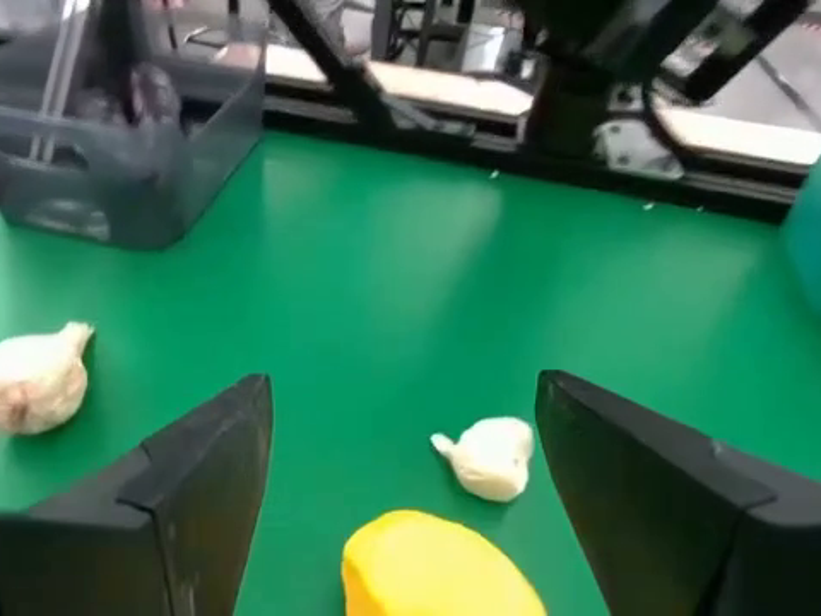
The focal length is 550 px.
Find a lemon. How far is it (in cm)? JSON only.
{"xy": [438, 567], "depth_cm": 17.0}
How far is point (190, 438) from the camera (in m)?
0.08
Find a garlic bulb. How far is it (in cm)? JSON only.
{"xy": [491, 461], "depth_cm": 22.6}
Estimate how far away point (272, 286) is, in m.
0.33
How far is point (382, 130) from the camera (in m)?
0.45
